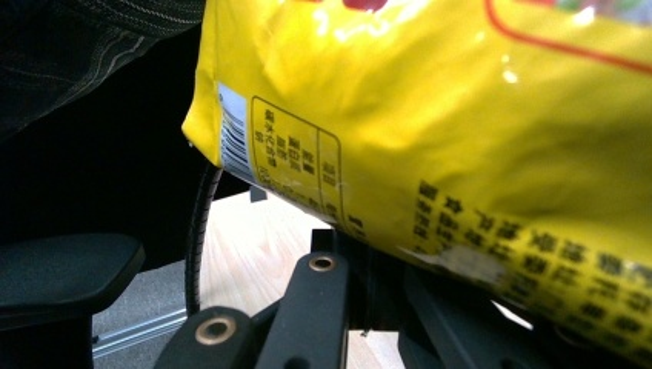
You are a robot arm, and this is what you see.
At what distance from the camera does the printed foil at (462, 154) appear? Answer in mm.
Approximately 49 mm
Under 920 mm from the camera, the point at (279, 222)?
Yes
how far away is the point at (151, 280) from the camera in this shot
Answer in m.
Approximately 1.288 m
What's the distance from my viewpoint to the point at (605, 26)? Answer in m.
Approximately 0.040 m
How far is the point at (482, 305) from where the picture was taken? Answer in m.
Approximately 0.063 m
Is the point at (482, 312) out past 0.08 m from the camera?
No
